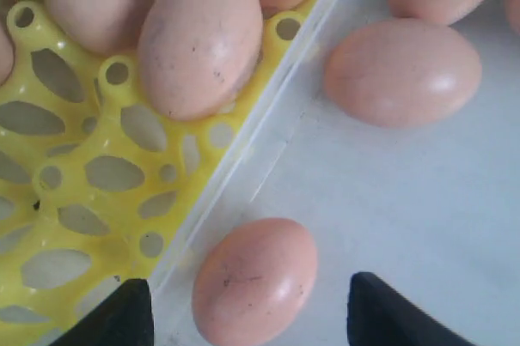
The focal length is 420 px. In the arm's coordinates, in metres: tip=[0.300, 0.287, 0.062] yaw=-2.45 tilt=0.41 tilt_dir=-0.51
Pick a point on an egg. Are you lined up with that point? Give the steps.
Egg: at (255, 282)
Going straight down, the gripper lands at: (260, 284)
Gap right in the picture: about -0.002 m
Gap up in the picture: about 0.001 m
Picture right, in the arm's axes = (cos(yaw), sin(yaw)) = (cos(-2.45), sin(-2.45)) = (-0.770, -0.638)
Picture up, in the arm's axes = (-sin(yaw), cos(yaw)) = (0.638, -0.770)
Move = gap right * picture right + gap up * picture up = -0.002 * (-0.770, -0.638) + 0.001 * (0.638, -0.770) = (0.002, 0.001) m
New position = tip + move = (0.300, 0.287) + (0.002, 0.001) = (0.302, 0.288) m
Distance to move = sqrt(0.002^2 + 0.001^2) = 0.002 m
Lined up (within 0.02 m)? 0.002 < 0.02, so yes
